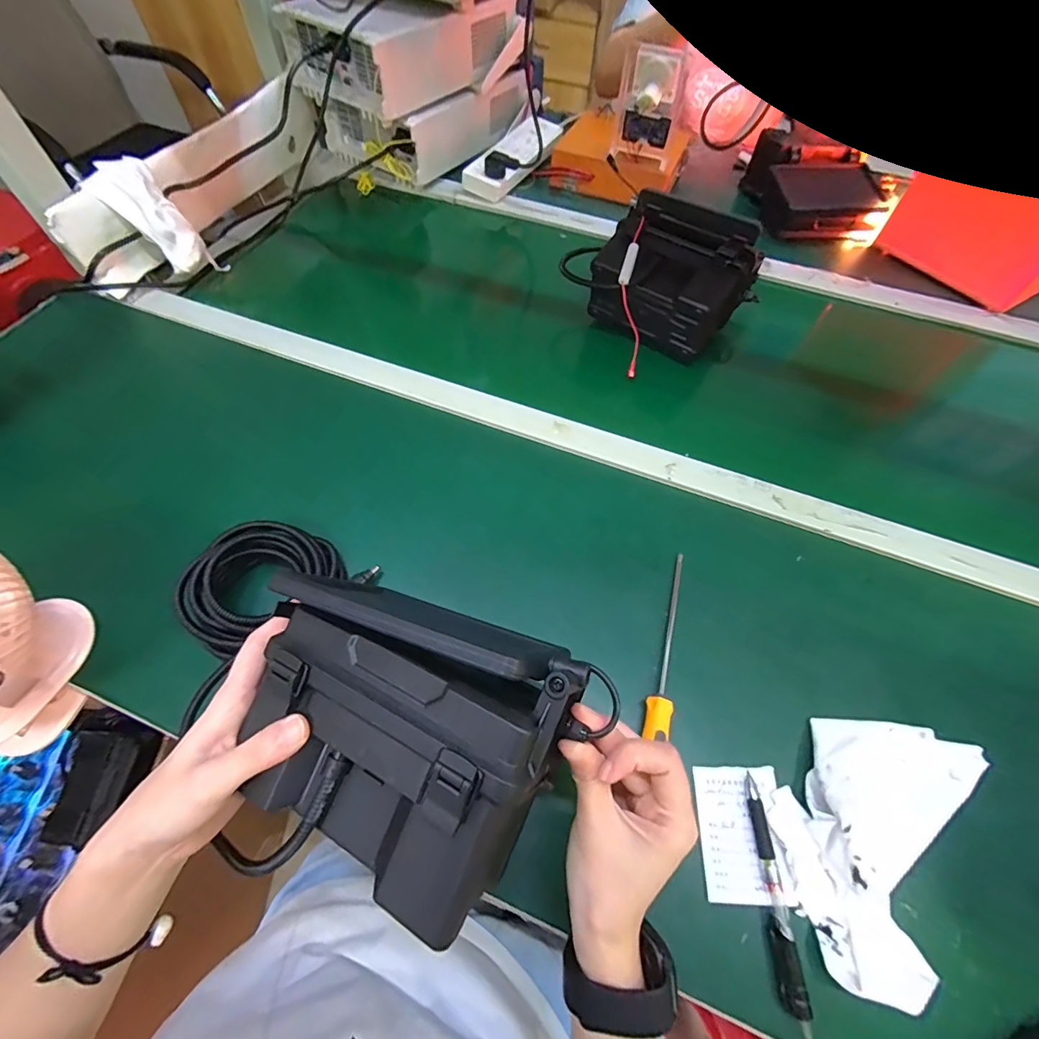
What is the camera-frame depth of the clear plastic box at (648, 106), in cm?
72.3
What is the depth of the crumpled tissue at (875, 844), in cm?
34.8
